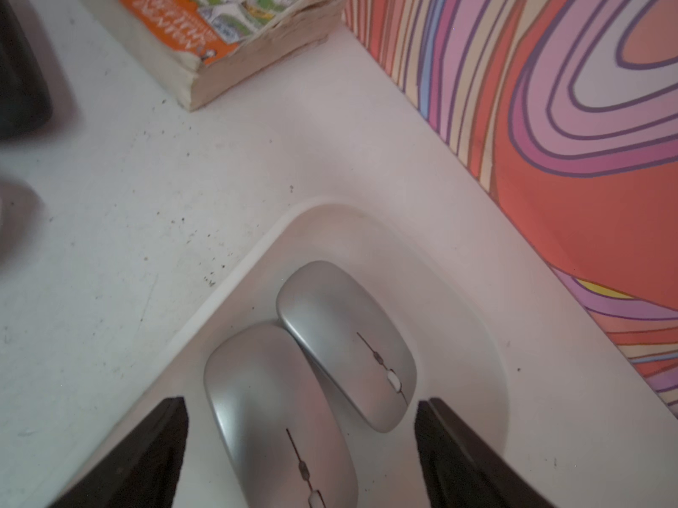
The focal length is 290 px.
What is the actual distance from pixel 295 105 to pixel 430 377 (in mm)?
245

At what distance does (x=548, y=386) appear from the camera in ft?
0.971

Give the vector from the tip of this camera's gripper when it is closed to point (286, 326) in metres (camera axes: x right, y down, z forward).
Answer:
(-0.023, -0.009, 0.079)

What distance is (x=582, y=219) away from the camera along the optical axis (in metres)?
0.358

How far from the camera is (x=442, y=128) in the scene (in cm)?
38.3

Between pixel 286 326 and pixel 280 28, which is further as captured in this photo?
pixel 280 28

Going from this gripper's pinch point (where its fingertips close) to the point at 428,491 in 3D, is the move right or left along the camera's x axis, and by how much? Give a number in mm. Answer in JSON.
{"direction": "right", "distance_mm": 38}

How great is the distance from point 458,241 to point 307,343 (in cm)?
20.2

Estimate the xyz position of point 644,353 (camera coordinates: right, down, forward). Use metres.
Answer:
(0.383, 0.118, 0.407)

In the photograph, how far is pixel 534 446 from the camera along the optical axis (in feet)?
0.856

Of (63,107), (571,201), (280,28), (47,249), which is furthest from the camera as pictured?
(571,201)

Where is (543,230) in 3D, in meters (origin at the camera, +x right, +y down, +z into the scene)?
(0.252, -0.027, 0.387)

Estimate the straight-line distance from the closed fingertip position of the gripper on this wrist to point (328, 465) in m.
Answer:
0.072

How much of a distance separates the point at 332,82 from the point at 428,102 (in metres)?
0.145

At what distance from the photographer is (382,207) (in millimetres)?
268

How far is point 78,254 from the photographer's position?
0.142 meters

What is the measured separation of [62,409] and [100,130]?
0.153m

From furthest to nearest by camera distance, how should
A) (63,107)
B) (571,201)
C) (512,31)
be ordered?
(571,201) → (512,31) → (63,107)

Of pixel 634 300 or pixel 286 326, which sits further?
pixel 634 300

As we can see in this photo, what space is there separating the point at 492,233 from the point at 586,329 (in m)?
0.155

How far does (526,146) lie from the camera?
34.8 centimetres

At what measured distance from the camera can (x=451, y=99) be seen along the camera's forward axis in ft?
1.183

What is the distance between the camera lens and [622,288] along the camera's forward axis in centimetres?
37.7

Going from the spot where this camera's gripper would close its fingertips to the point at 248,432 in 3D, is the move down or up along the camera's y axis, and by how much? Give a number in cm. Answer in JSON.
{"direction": "down", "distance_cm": 3.0}

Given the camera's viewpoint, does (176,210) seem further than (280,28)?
No

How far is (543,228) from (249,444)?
40.6 cm

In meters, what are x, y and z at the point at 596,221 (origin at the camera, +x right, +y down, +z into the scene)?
(0.284, -0.034, 0.352)
